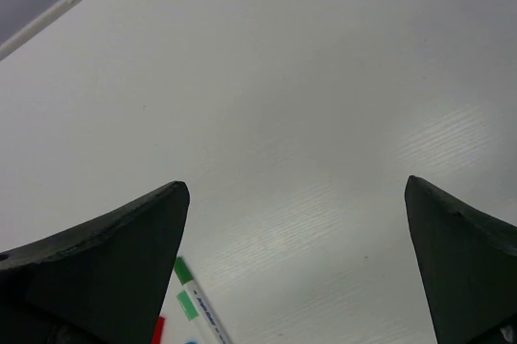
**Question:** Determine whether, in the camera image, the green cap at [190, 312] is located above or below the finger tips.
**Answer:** below

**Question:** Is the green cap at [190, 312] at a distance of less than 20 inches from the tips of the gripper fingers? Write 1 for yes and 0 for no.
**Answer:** 1

